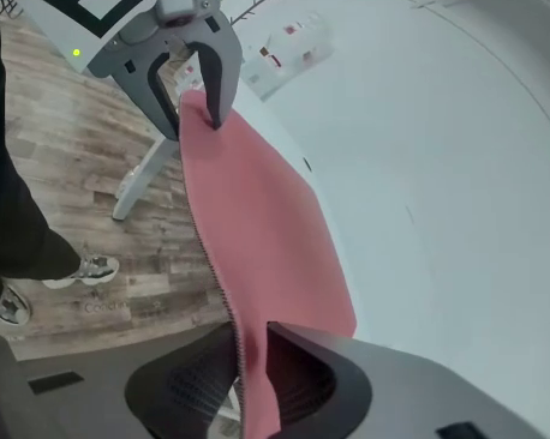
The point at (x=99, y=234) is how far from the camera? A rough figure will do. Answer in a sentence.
Seen from the camera, the point at (x=99, y=234) lies at a depth of 56 cm.
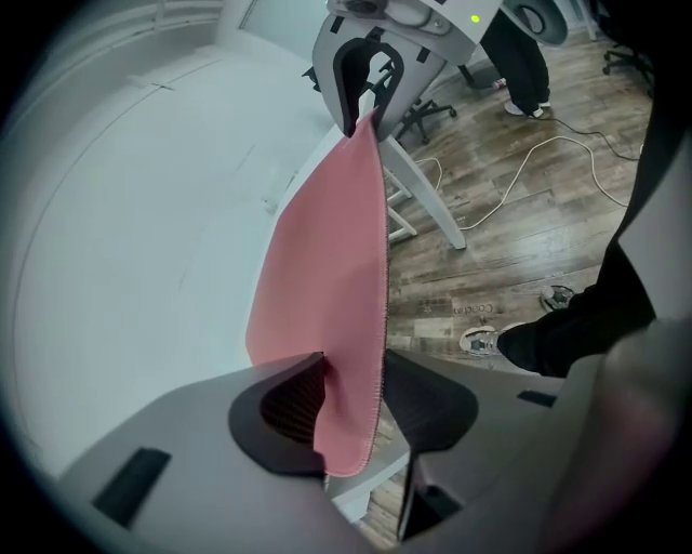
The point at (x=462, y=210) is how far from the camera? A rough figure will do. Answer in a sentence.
Seen from the camera, the point at (x=462, y=210) lies at a depth of 74 cm.
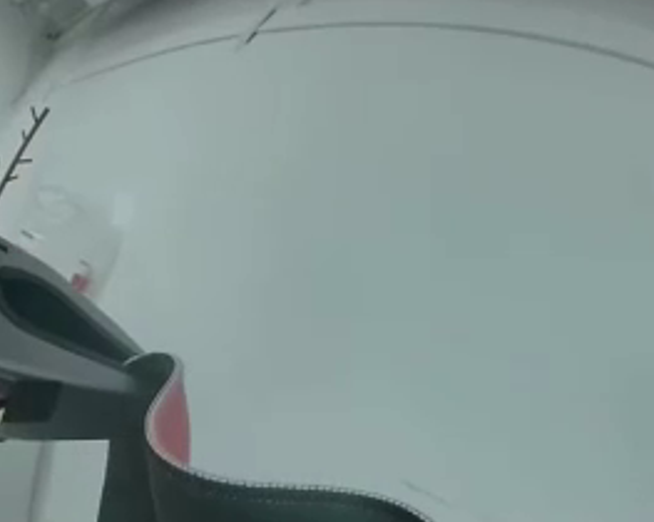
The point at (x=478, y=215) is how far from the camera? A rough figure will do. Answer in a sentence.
Seen from the camera, the point at (x=478, y=215) lies at a depth of 68 cm.
